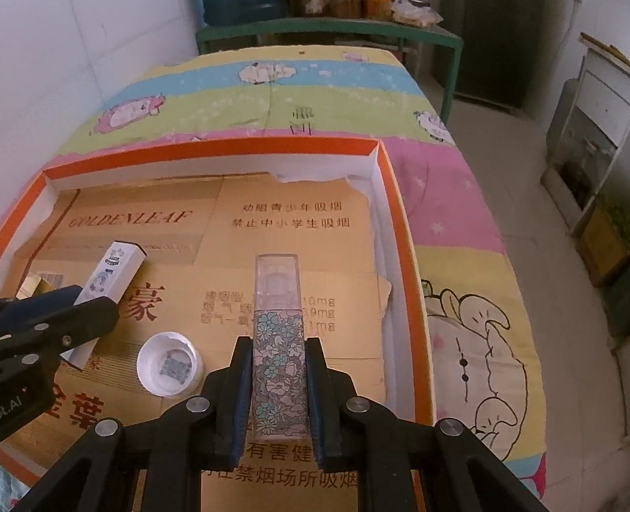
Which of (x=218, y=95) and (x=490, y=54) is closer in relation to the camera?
(x=218, y=95)

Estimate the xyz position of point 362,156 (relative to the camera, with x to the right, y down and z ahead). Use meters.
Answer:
(0.033, -0.067, 0.199)

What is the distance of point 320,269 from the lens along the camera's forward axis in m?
0.162

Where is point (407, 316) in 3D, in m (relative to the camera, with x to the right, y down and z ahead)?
(0.041, 0.026, 0.129)

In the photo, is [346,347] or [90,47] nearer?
[346,347]

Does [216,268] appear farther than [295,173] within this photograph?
No

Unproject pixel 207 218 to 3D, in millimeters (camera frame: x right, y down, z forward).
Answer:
(-68, -25, 186)

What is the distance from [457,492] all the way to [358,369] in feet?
0.284

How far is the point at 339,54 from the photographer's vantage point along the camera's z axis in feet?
1.449

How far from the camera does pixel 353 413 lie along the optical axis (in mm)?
76

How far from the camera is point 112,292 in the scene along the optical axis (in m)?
0.136

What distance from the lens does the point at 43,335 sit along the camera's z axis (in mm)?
77

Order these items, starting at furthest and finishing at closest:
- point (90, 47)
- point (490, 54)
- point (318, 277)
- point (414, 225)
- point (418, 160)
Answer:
point (490, 54) → point (90, 47) → point (418, 160) → point (414, 225) → point (318, 277)

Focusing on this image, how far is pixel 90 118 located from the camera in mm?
343

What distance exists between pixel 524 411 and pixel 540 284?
90.8 cm

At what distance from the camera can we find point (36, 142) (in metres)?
0.257

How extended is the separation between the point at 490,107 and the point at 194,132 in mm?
2059

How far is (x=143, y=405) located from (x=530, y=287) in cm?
100.4

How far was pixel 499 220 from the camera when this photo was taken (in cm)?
94.4

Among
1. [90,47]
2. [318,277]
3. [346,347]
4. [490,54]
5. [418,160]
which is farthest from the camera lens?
[490,54]

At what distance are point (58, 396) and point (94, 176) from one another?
183mm

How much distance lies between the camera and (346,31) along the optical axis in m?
0.699

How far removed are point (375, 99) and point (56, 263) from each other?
0.350m
